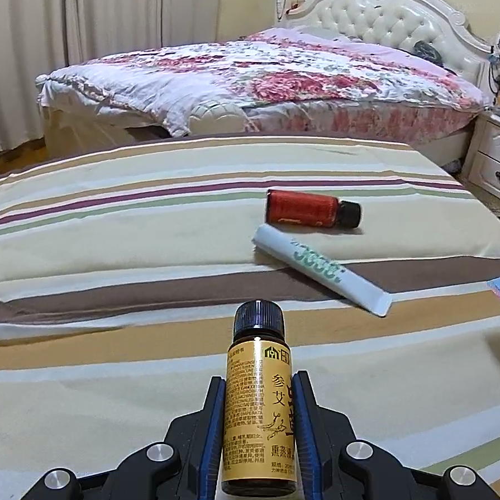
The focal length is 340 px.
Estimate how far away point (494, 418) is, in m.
0.143
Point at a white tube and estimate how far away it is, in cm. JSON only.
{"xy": [321, 268], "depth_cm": 20.2}
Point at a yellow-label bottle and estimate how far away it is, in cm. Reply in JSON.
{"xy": [257, 419], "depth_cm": 10.0}
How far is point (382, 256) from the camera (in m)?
0.232
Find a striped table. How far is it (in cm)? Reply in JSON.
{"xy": [31, 318], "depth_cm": 17.7}
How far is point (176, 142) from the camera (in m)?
0.368
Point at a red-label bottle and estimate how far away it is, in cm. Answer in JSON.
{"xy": [310, 209], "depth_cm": 23.9}
